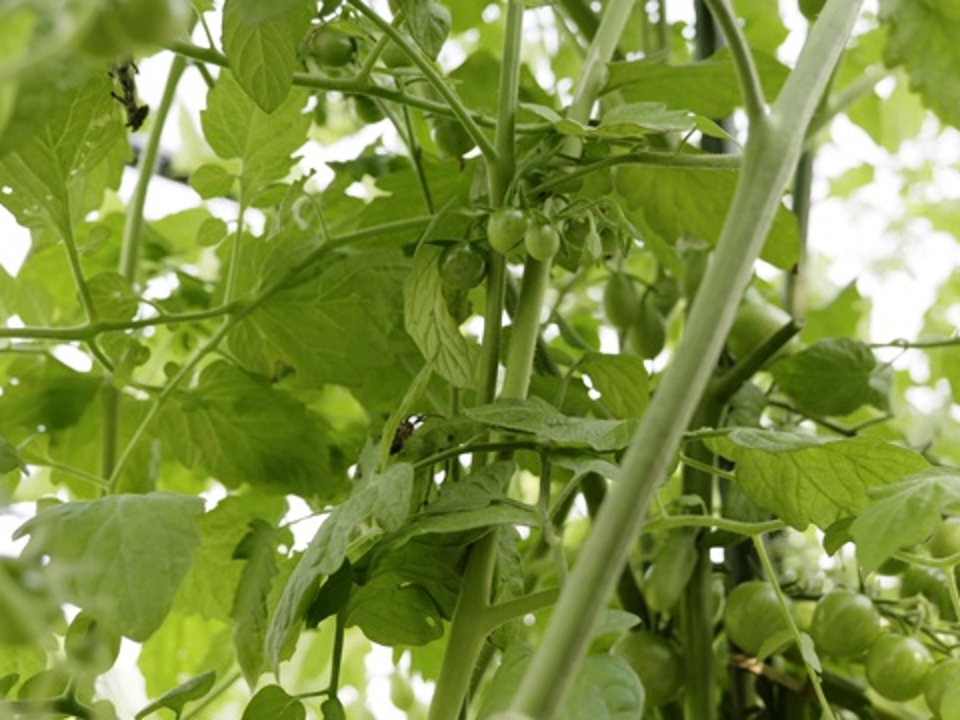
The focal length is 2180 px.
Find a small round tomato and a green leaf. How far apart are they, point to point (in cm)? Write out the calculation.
Small round tomato: at (13, 601), depth ≈ 45.7 cm
Green leaf: at (813, 473), depth ≈ 76.2 cm
Gap in the image plane ≈ 21.8 cm
Depth gap = 76.2 - 45.7 = 30.5 cm
Straight-line distance = sqrt(gap in the image plane^2 + depth gap^2) = sqrt(21.8^2 + 30.5^2) = 37.5 cm
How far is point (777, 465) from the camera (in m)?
0.76
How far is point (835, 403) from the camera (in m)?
1.01
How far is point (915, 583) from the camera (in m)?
1.01
